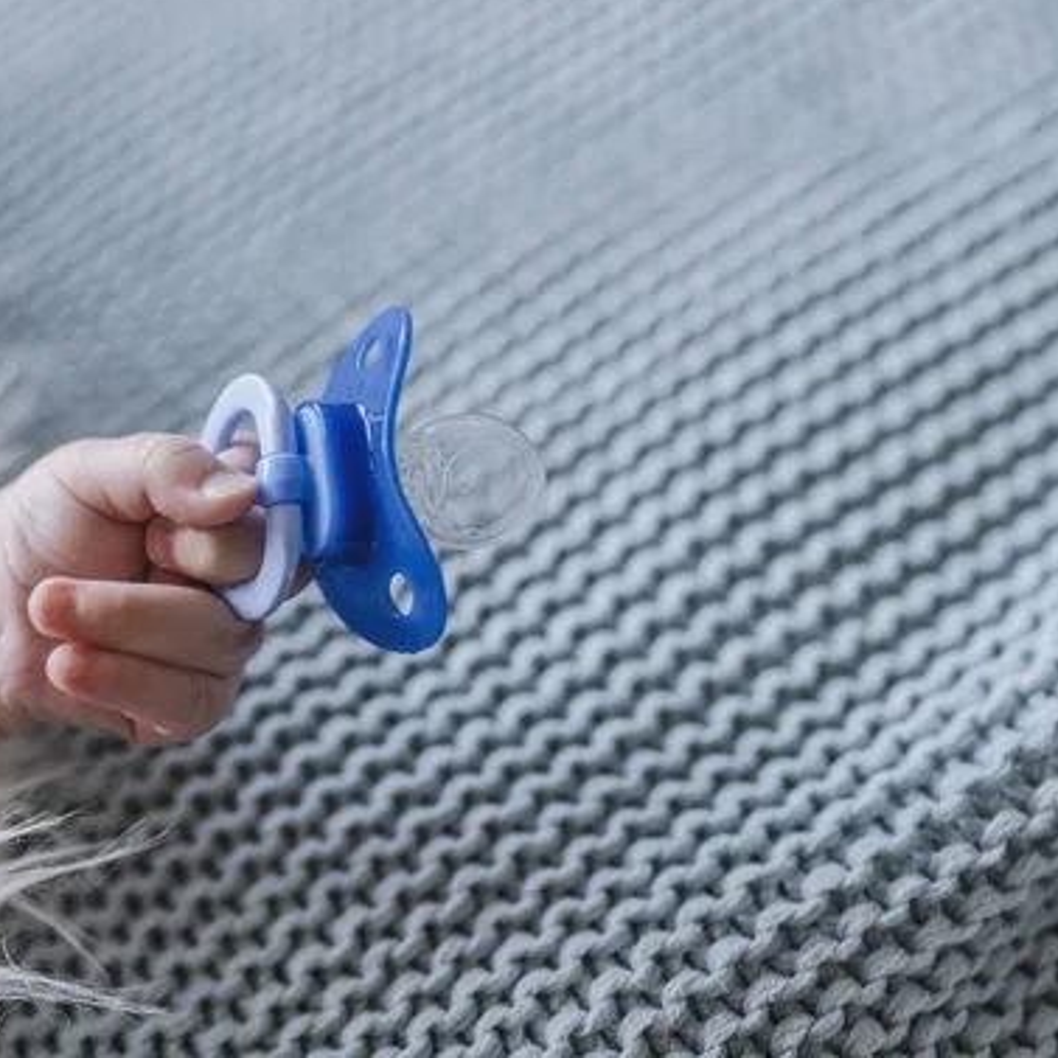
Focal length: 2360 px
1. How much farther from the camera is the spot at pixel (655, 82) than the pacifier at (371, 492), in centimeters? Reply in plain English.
Depth difference is 11.6 cm.
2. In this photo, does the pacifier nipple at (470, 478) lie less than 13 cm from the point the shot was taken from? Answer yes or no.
No.
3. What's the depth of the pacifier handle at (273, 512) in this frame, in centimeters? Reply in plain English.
The pacifier handle at (273, 512) sits about 29.6 cm away.
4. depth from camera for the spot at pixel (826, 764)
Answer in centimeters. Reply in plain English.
I'd say 32.6 cm.
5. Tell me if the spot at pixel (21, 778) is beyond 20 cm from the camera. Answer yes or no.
Yes.
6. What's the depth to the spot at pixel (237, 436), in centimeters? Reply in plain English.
32.0 cm, roughly.
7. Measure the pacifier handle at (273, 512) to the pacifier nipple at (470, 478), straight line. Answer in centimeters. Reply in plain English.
They're about 2.5 cm apart.
